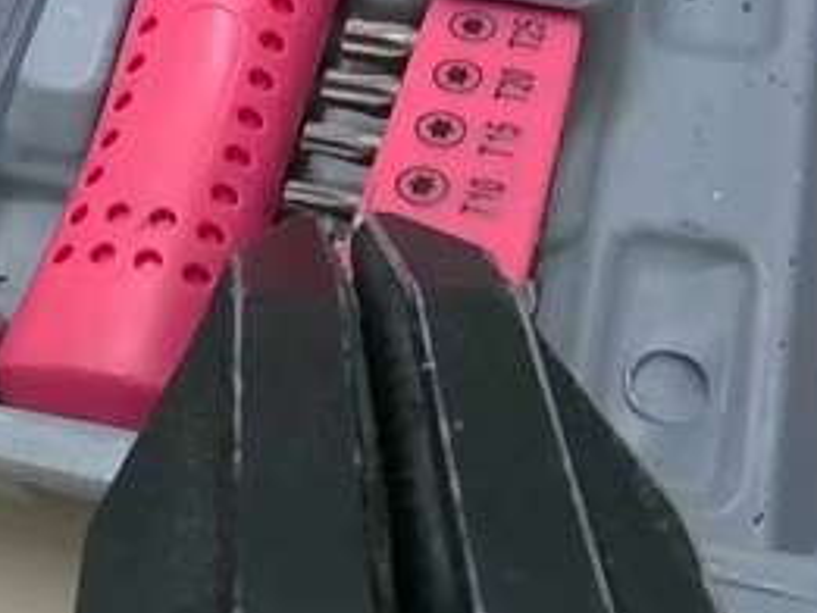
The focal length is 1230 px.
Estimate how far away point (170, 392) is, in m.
0.072
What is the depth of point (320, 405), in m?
0.068
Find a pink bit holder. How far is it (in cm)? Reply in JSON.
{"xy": [483, 111], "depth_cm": 12.2}
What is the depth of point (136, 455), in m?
0.067
